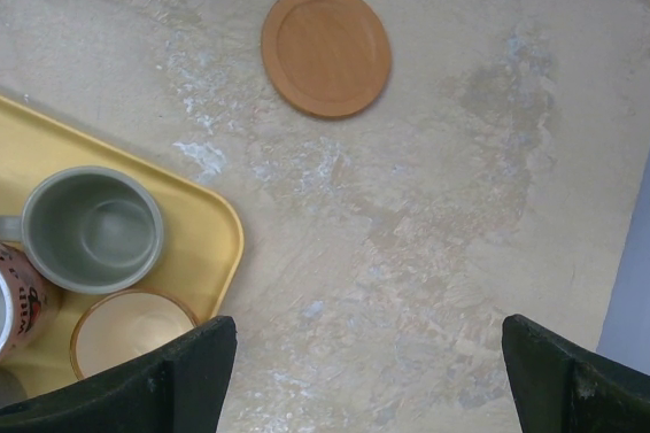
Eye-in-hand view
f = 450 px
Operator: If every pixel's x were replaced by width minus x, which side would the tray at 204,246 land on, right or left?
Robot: right
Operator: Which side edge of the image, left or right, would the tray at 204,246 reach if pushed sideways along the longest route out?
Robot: right
